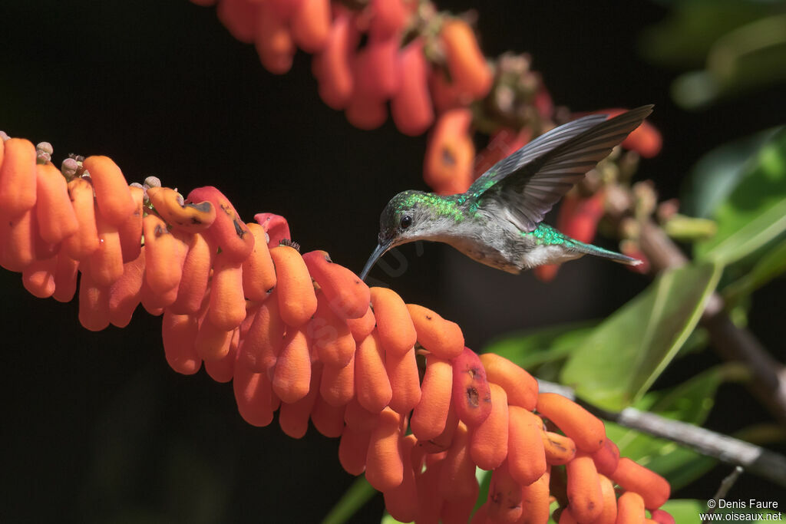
(1) I need the actual distance from the hovering hummingbird at x=513, y=202 to the green leaf at x=639, y=338, not the on-screen one.
Solution: 67 millimeters.
(2) Can I get the width of the orange tubular flower at x=336, y=64?
Solution: 14 millimeters.
(3) What's the overall length of the hovering hummingbird at x=513, y=202?
Solution: 111 millimeters.
(4) What is the length of the orange tubular flower at x=336, y=64 at its widest or tallest, whichever is longer?
Solution: 36 millimeters.
